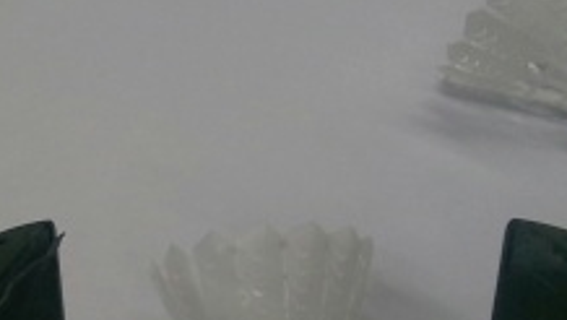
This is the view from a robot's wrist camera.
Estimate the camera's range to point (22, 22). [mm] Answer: 300mm
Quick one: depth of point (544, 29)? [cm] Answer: 20.2cm
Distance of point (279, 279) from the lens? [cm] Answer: 13.6cm
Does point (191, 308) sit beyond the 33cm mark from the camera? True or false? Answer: false
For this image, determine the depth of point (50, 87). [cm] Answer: 26.4cm
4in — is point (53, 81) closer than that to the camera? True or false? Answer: false
